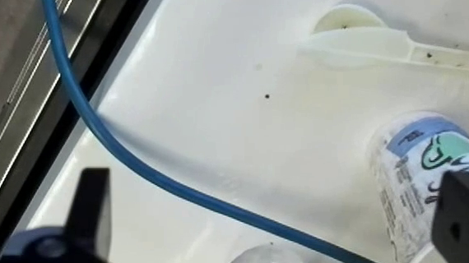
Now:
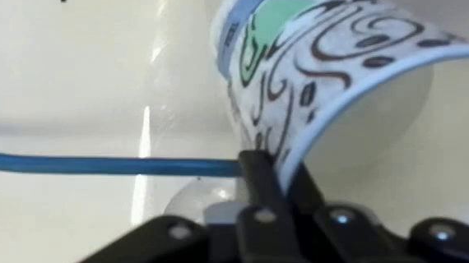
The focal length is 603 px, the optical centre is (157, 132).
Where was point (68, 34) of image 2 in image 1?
[255, 118]
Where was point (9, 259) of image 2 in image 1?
hidden
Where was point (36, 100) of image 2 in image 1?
[204, 150]
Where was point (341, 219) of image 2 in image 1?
on the gripper
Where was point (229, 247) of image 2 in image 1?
on the gripper
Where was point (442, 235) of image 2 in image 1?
on the gripper
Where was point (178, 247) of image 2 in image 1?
on the gripper
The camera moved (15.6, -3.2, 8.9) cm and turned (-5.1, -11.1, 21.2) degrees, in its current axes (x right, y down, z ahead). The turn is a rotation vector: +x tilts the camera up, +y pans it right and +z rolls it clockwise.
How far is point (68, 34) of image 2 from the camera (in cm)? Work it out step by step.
Match in image 1: (255, 118)
Lens distortion: small
With the camera's turn undone = (255, 118) rotated by (5.1, 11.1, -21.2) degrees = (356, 4)
Shift in x = 356 - 68 = 288 px
Pixels from centre = 356 - 157 = 199 px
Depth = (focal length · move right - pixels from centre · move ahead) / shift = (603 · 15.6 - 199 · 8.9) / 288 = (9406.8 - 1771.1) / 288 = 7635.7 / 288 = 26.5 cm
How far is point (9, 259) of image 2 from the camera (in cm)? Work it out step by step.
Match in image 1: hidden, so can't triangulate
Estimated depth ≈ 35.1 cm
